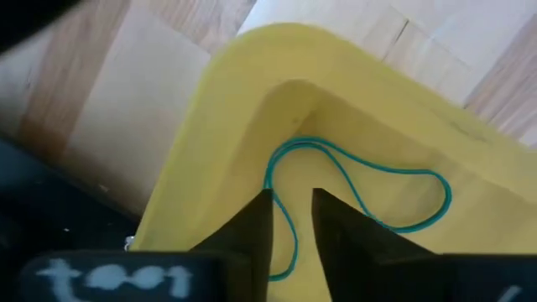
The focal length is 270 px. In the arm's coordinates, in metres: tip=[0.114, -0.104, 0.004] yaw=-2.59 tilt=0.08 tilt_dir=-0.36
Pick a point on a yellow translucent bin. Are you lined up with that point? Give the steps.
Yellow translucent bin: at (291, 84)
Going straight down, the gripper lands at: (293, 181)
Gap right in the picture ~ -0.002 m
Gap up in the picture ~ 0.045 m
Picture right, in the arm's axes = (cos(yaw), sin(yaw)) = (cos(-2.59), sin(-2.59)) = (-0.852, -0.524)
Picture up, in the arm's axes = (-sin(yaw), cos(yaw)) = (0.524, -0.852)
Move = gap right * picture right + gap up * picture up = -0.002 * (-0.852, -0.524) + 0.045 * (0.524, -0.852) = (0.025, -0.037) m
Goal = tip + move = (0.114, -0.104) + (0.025, -0.037) = (0.139, -0.141) m
Length of the move = sqrt(0.025**2 + (-0.037)**2) = 0.045 m
Lined up (within 0.02 m)? 0.045 >= 0.02, so no
